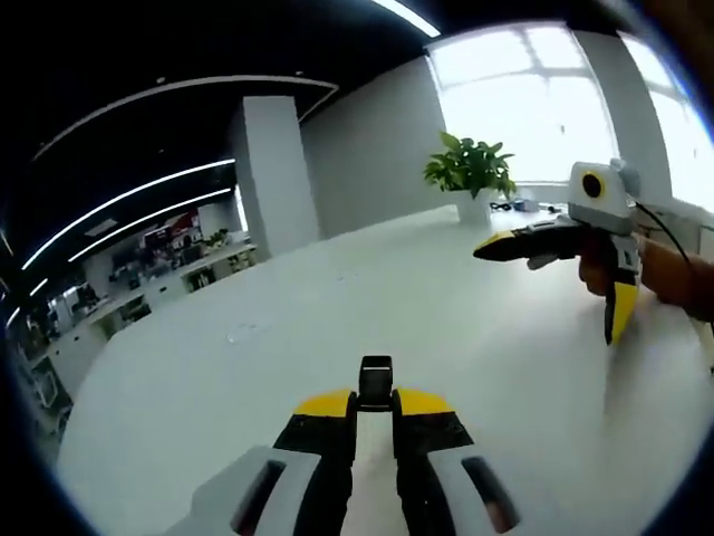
Q: Checking: how far is the spot seen at 471,173 from the white pillar seen at 271,173?
A: Best guess: 2241 millimeters.
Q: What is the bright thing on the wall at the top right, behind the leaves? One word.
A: Window
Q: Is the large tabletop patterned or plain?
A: The large tabletop is plain, with no bold pattern.
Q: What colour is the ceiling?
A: The ceiling is black.
Q: Which lies at the greater depth: the point at 202,180 or the white table seen at 257,335?
A: The point at 202,180 lies farther out.
